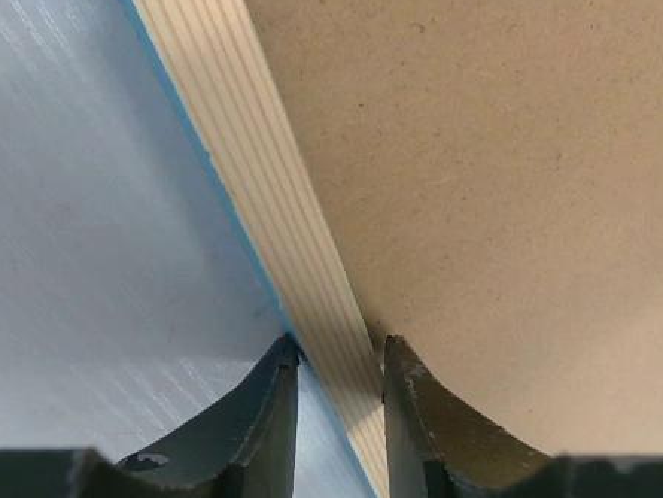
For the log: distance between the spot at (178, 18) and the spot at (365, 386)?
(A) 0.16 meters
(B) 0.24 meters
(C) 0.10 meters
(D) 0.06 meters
(C) 0.10 meters
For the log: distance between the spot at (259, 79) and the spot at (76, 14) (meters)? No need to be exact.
0.03 meters
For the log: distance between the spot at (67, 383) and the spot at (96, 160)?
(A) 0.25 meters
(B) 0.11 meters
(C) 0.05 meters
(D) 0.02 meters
(C) 0.05 meters
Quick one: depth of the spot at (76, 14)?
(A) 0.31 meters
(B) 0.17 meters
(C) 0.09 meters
(C) 0.09 meters
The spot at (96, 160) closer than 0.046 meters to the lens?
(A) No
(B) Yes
(A) No
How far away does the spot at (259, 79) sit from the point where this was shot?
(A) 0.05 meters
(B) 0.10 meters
(B) 0.10 meters
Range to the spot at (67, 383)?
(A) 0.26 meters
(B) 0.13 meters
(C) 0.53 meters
(B) 0.13 meters
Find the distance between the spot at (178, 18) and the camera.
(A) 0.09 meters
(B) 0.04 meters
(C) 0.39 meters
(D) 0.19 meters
(A) 0.09 meters
